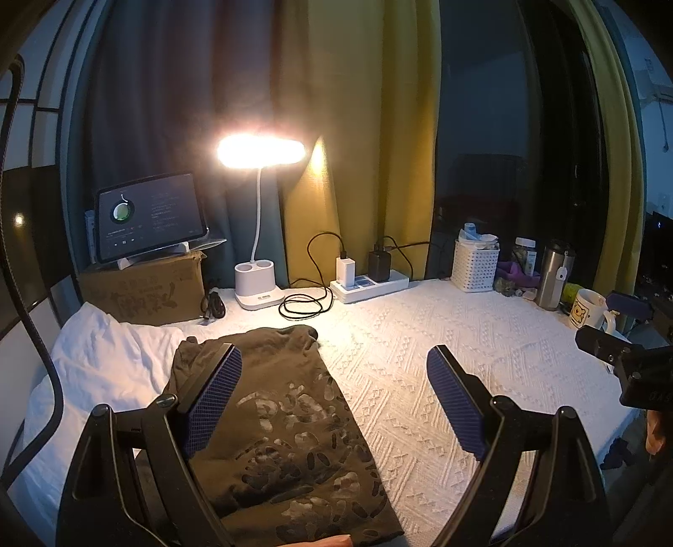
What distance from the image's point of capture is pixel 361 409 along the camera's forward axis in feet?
0.993

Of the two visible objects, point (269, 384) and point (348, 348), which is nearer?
point (269, 384)

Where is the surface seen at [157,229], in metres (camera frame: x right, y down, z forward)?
(-0.345, -0.095, 0.411)

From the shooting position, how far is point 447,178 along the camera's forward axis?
63.2 centimetres

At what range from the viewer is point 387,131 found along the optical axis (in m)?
0.510

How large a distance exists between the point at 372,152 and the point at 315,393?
1.614ft

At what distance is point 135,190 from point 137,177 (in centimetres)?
8.7

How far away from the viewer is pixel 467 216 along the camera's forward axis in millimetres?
635

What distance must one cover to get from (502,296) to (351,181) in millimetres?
478

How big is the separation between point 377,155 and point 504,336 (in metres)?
0.473

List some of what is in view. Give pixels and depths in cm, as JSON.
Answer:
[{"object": "grey drape", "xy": [177, 84], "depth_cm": 36.3}]

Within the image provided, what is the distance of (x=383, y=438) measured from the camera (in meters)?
0.259

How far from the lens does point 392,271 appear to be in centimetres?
66.7

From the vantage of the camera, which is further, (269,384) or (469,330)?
(469,330)

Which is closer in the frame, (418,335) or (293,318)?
(418,335)

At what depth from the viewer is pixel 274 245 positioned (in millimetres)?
572

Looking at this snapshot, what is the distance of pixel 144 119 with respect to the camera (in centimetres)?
38.9

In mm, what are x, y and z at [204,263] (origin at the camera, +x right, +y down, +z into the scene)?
(-306, -35, 551)
